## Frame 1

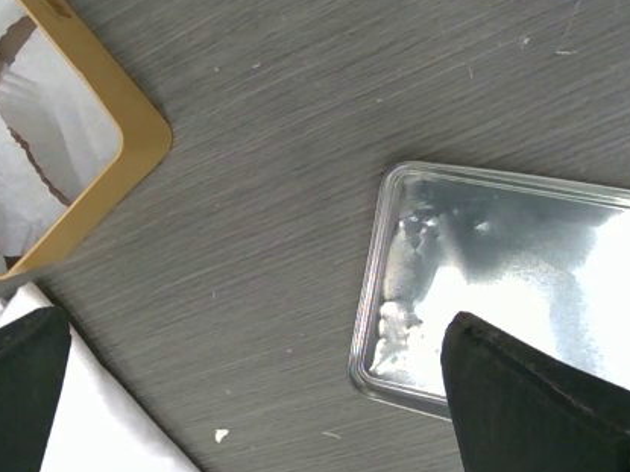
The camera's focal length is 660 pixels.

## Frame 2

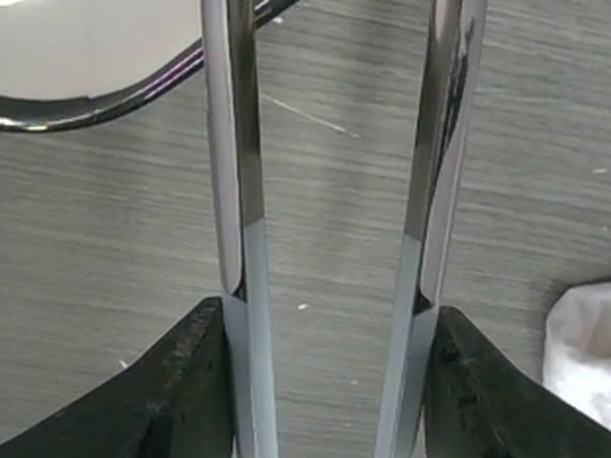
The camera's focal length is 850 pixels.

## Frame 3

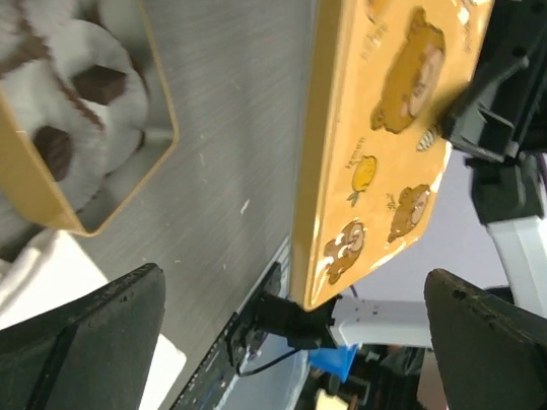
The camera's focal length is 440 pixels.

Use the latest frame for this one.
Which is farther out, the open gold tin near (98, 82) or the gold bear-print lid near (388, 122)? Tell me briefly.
I'd go with the open gold tin.

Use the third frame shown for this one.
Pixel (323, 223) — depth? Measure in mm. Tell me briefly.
Roughly 201 millimetres.

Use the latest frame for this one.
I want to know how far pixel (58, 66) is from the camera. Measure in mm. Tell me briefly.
Roughly 279 millimetres from the viewpoint.

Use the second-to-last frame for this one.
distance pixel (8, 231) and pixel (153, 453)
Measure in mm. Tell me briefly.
Roughly 166 millimetres in a straight line.

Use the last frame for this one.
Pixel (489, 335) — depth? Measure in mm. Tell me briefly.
Maybe 93 millimetres.

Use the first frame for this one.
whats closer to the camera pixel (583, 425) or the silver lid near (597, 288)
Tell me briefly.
The closer one is pixel (583, 425).

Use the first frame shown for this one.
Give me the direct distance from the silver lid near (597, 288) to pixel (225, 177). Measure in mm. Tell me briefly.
Close to 188 millimetres.

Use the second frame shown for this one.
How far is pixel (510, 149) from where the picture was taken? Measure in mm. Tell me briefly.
Maybe 200 millimetres.

